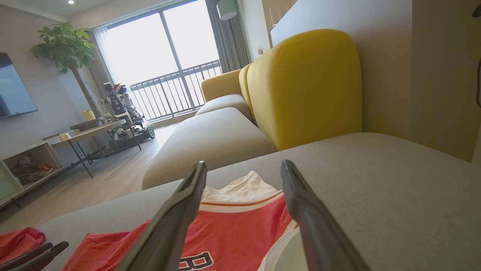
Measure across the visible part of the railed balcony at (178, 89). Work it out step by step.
Actual size ≈ 71.5 cm
Edge pixels: (173, 72), (184, 111)
Apparent size = √((184 - 173)² + (111 - 72)²) = 41 px
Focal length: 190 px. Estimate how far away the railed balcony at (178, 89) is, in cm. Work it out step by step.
Depth = focal length · actual size / apparent size = 190 · 71.5 / 41 = 331.3 cm
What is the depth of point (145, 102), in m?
3.461
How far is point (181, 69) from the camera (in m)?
3.312
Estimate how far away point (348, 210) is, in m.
0.269
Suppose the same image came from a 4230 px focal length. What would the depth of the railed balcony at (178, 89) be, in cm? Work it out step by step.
Depth = focal length · actual size / apparent size = 4230 · 71.5 / 41 = 7376.7 cm
